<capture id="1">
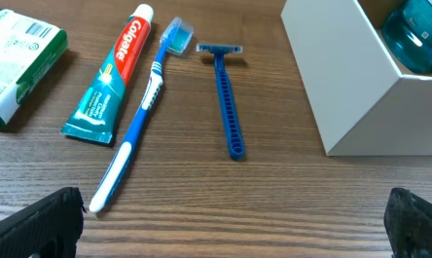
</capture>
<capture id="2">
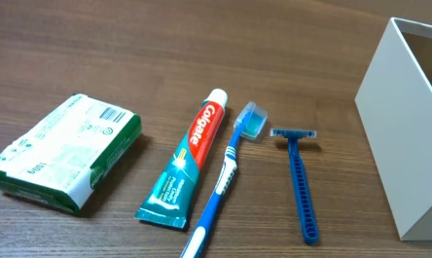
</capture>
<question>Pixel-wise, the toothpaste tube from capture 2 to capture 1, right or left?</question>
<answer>left</answer>
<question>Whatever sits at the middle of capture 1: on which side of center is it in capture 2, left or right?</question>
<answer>right</answer>
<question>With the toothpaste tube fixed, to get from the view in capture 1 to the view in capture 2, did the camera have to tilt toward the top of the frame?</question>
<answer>yes</answer>
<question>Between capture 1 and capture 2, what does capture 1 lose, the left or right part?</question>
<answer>left</answer>
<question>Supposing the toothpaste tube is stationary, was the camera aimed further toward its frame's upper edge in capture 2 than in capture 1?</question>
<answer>yes</answer>
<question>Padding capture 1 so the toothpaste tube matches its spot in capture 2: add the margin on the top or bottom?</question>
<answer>top</answer>
